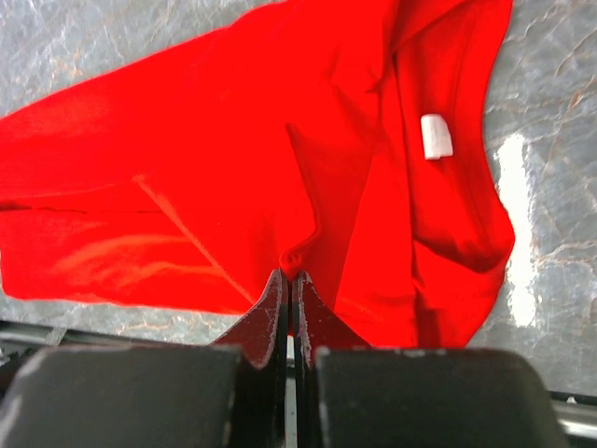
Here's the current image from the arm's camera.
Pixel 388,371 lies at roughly 3.3 cm from the camera.
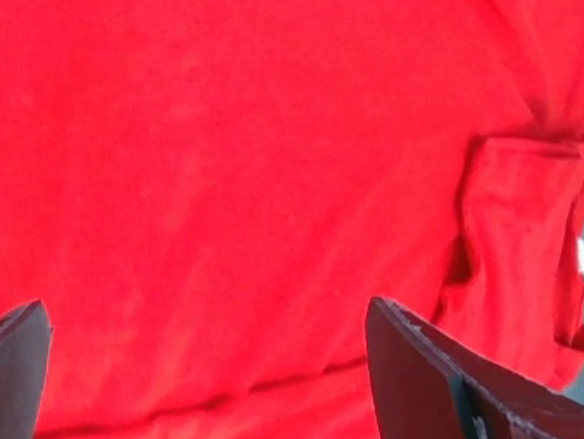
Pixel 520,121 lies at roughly 44.4 cm from the camera.
